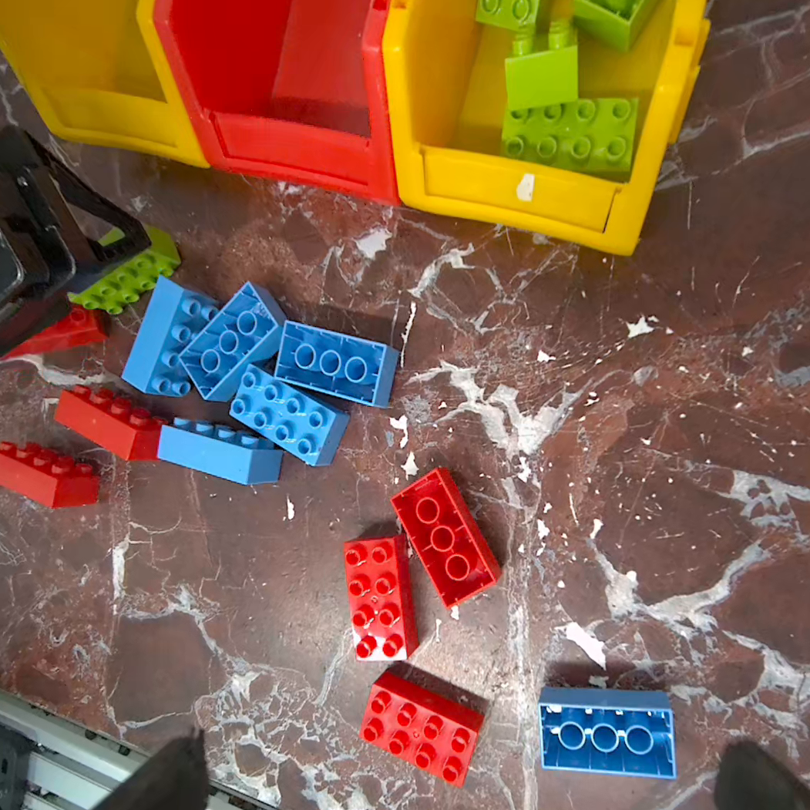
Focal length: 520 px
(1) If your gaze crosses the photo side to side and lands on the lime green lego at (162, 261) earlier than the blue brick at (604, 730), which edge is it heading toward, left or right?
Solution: right
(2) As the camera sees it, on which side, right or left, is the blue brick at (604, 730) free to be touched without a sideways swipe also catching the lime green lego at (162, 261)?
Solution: right
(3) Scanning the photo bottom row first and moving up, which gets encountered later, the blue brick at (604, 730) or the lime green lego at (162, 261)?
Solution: the lime green lego
